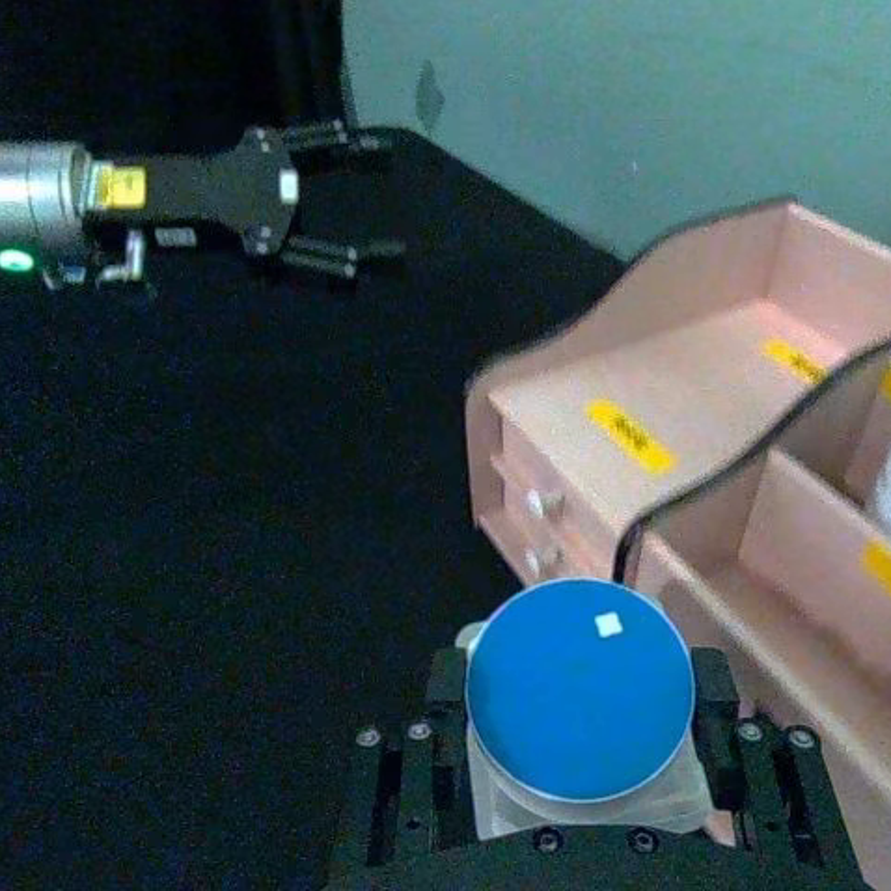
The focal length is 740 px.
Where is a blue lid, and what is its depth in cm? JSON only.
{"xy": [580, 681], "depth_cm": 14.9}
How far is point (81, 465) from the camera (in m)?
0.408
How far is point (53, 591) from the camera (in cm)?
34.2
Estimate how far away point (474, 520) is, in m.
0.378
